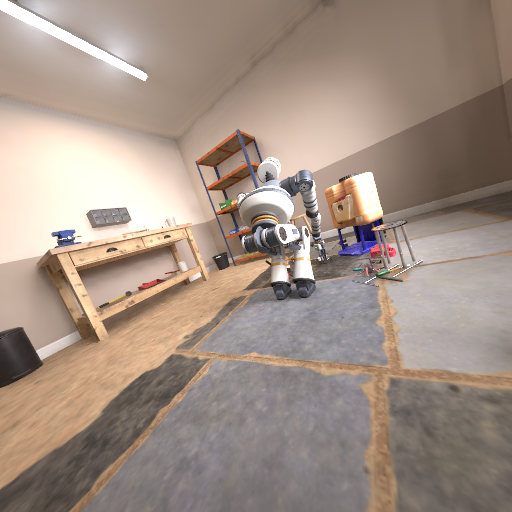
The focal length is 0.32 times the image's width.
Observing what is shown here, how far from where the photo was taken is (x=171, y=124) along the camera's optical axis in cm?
317.4

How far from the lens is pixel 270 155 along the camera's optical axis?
112.49 inches

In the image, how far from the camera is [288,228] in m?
1.021

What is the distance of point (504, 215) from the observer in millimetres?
1276

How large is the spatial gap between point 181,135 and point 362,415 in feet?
14.452

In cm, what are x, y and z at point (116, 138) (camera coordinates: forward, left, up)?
(276.0, 204.8, 172.5)

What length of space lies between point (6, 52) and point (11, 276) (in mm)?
1939

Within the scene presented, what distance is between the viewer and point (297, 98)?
2.474 metres

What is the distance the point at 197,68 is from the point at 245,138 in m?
0.943

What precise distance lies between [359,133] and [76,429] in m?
3.267

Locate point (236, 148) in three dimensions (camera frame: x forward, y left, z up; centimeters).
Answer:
(301.5, 31.3, 172.4)

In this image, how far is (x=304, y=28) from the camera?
223.5cm

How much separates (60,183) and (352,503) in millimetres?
3257

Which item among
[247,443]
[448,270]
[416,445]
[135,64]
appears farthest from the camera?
[135,64]

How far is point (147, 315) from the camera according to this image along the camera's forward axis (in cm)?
200.9

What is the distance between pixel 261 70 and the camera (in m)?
2.583

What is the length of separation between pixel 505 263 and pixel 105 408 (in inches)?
68.52

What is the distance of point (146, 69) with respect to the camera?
84.78 inches

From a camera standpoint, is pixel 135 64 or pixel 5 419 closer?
pixel 5 419

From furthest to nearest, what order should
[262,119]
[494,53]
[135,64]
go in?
[262,119] > [135,64] > [494,53]

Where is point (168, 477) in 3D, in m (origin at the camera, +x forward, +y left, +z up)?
(0.440, 0.205, -0.519)

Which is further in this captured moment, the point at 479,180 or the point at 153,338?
the point at 479,180

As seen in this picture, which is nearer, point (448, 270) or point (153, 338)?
point (448, 270)
